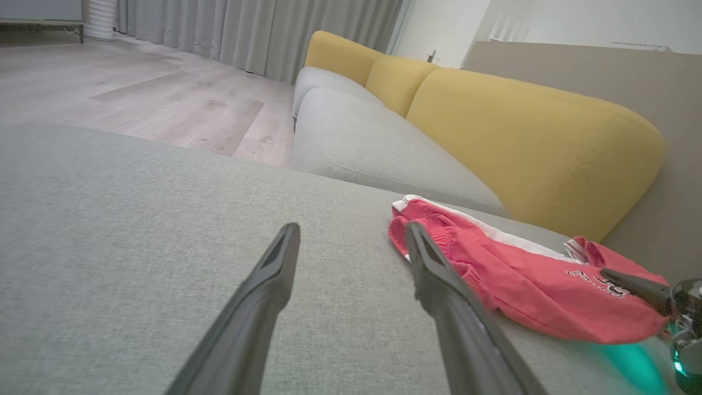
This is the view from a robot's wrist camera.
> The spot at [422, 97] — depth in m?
1.487m.
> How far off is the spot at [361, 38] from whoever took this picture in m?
Looks like 3.205m.
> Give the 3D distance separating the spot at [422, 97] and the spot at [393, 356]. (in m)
My estimate is 1.539m.
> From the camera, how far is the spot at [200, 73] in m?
I'd say 2.289m.
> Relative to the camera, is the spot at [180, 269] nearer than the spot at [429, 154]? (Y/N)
Y
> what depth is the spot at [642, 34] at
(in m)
Its depth is about 1.017m.
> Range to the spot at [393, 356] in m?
The depth is 0.179m.
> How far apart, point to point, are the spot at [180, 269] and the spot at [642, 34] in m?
I'd say 1.738m.
